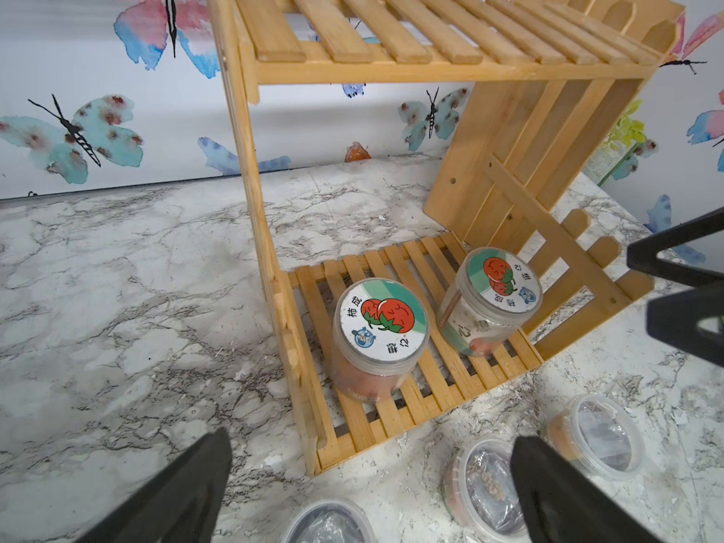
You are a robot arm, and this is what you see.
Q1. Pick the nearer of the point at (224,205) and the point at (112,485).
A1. the point at (112,485)

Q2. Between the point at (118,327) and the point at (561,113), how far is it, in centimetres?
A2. 48.8 centimetres

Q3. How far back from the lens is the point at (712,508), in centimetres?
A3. 30.5 centimetres

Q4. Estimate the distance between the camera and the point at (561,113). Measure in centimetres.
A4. 28.0 centimetres

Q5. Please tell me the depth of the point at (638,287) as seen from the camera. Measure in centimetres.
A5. 25.0 centimetres

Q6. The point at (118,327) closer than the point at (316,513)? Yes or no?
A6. no

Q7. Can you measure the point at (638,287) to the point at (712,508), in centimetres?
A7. 26.6 centimetres

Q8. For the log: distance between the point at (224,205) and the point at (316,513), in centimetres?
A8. 38.7 centimetres

